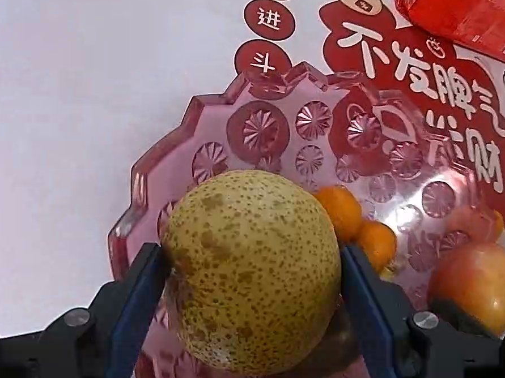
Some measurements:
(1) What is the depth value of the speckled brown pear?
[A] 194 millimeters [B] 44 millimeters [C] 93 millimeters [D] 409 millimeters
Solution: C
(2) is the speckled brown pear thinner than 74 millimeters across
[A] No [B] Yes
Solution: B
